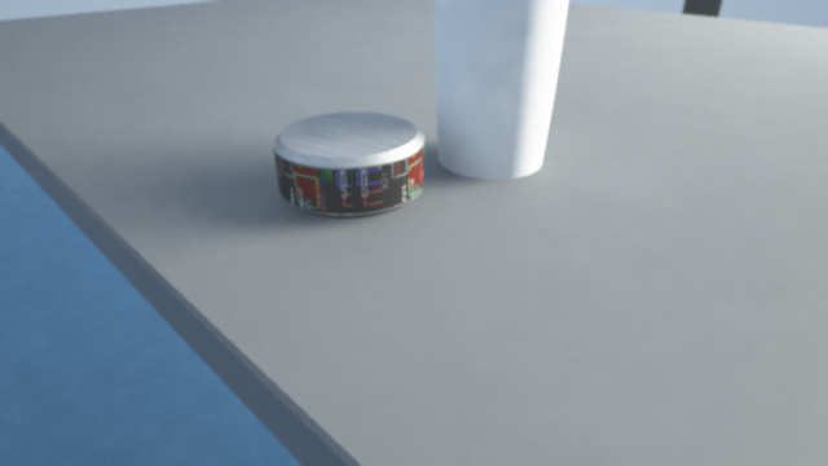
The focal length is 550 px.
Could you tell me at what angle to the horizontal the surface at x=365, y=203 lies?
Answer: about 90°
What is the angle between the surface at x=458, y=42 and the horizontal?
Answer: about 89°
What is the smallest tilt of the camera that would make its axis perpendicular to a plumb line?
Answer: about 29°
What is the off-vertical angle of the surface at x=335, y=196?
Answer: about 0°
